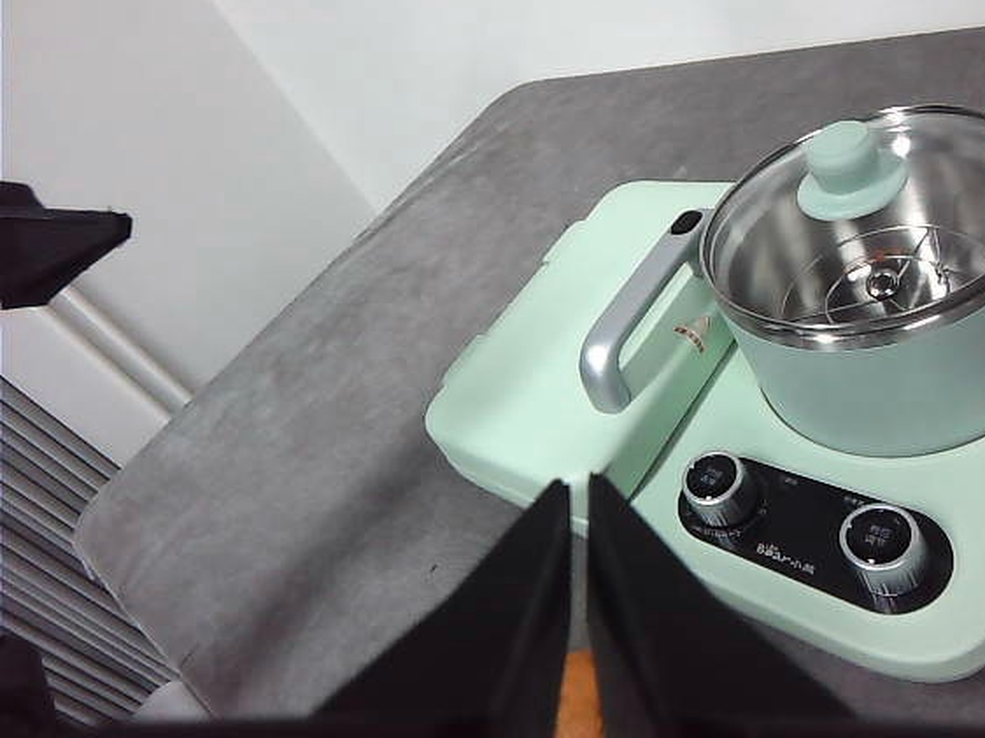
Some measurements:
If an object at the centre and the lid were listed from right to left, would the lid be listed before or after the centre object? Answer in JSON.
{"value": "before"}
Would turning the camera left swing it away from or toward the lid? Answer in JSON.
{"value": "away from"}
If the gripper needs to retreat from the knob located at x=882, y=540, does it go right or left from the camera's viewpoint? Answer in JSON.
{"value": "left"}
If this image were split down the middle into two tiles, which tile would hold the knob, right or left? Answer in JSON.
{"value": "right"}
